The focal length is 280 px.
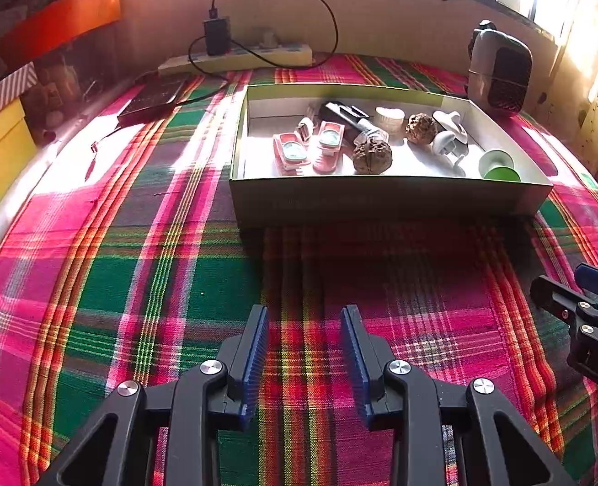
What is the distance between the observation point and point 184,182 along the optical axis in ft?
0.63

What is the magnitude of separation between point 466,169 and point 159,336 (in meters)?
0.26

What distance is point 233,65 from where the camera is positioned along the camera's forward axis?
0.37 meters

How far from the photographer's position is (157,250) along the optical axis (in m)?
0.15

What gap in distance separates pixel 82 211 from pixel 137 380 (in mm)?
149

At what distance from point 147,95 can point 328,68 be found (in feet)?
0.90

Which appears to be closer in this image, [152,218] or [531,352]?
[531,352]

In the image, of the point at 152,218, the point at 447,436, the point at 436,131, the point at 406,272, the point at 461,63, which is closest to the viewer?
the point at 447,436

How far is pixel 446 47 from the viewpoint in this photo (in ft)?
1.43

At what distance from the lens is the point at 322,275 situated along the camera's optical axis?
144 mm

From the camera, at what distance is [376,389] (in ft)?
0.23

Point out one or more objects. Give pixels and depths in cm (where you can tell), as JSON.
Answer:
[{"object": "power strip", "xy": [236, 58], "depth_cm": 36.6}, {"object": "orange tray", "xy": [62, 21]}, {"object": "shallow cardboard box", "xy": [387, 202], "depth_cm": 15.4}, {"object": "green spool", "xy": [499, 171], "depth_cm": 16.4}, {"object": "black cylinder", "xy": [348, 115], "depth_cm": 21.3}, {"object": "walnut", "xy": [371, 156], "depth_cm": 17.6}]

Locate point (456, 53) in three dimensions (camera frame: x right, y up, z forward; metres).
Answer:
(0.346, 0.419, 0.444)

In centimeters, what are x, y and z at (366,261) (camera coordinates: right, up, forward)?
(3.7, -1.0, 15.0)

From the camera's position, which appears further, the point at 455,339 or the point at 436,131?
the point at 436,131

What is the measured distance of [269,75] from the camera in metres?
0.35

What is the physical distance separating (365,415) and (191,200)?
16.5cm

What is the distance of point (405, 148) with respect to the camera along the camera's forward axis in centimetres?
22.2
